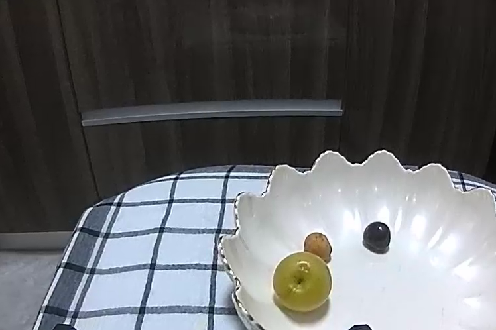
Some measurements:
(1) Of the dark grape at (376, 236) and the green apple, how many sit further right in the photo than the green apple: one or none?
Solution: one
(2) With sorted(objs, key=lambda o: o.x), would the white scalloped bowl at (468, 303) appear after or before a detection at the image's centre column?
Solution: after
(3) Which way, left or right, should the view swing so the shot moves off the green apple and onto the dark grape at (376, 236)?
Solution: right
